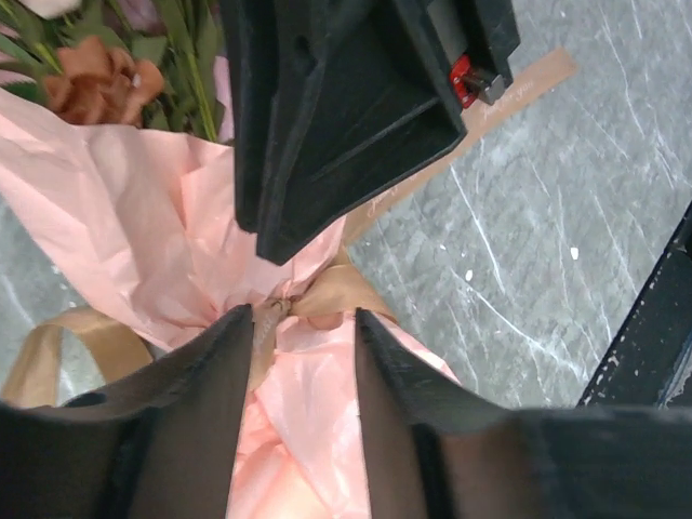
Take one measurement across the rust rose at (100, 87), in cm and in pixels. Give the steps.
Real size ≈ 3.6 cm
Edges: (84, 125), (119, 48)
Apparent size = √((119 - 84)² + (125 - 48)²) = 85 px
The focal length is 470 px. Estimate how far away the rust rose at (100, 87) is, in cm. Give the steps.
Depth = focal length · real size / apparent size = 470 · 3.6 / 85 = 19.9 cm
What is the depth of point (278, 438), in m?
0.238
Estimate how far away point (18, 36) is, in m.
0.232
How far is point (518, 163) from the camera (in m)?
0.369
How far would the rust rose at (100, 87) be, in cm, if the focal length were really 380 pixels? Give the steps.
Depth = focal length · real size / apparent size = 380 · 3.6 / 85 = 16.1 cm
